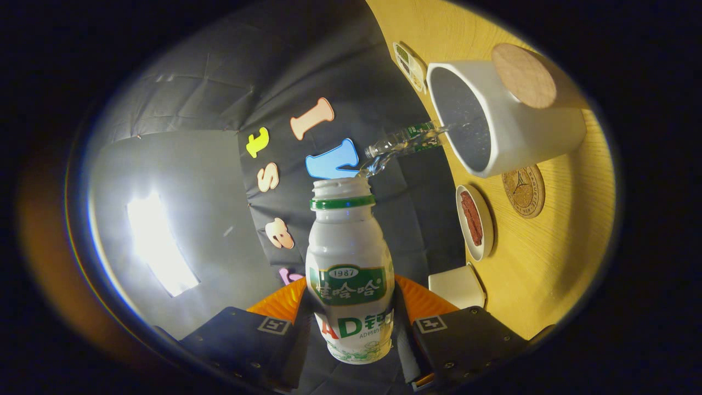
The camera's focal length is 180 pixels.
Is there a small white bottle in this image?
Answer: Yes.
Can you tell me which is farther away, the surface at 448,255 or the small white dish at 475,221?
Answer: The more distant is the surface at 448,255.
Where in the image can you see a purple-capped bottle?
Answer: I don't see the purple-capped bottle anywhere in the frame.
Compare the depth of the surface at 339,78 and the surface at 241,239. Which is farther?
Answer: The surface at 241,239 is more distant.
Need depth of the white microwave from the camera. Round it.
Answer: I can't answer that: there isn't a white microwave in the photo.
